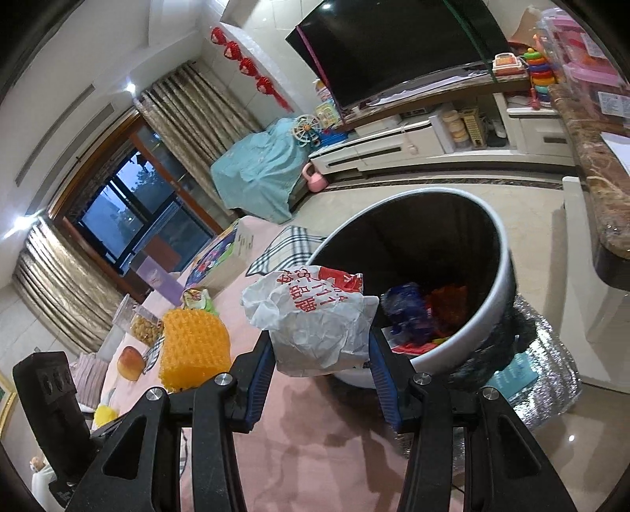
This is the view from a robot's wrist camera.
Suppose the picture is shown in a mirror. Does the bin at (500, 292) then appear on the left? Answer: yes
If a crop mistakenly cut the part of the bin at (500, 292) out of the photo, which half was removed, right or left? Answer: right
